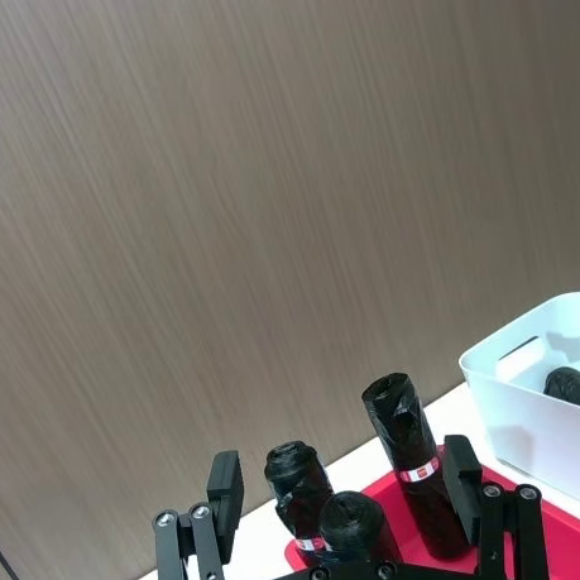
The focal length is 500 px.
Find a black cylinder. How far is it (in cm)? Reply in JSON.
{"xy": [391, 398], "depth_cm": 39.0}
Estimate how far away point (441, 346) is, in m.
0.663
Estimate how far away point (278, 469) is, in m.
0.357
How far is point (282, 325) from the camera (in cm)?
56.1
